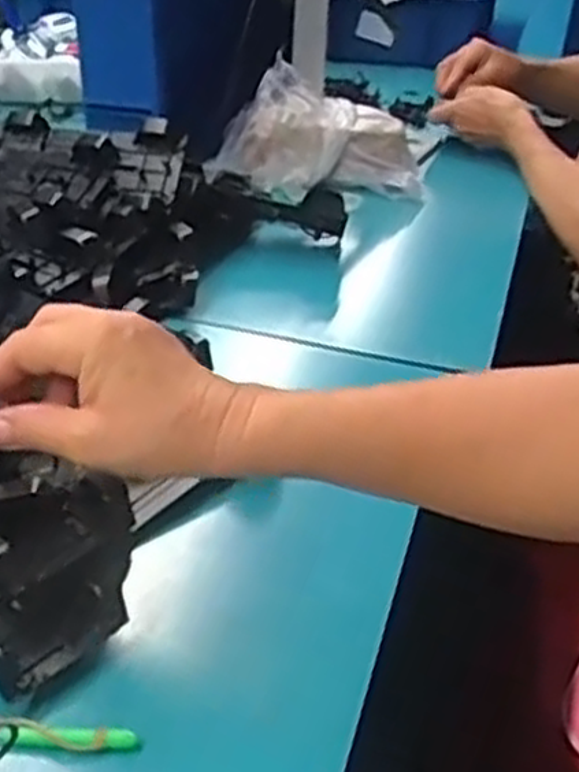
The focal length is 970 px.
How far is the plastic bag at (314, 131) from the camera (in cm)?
105.0
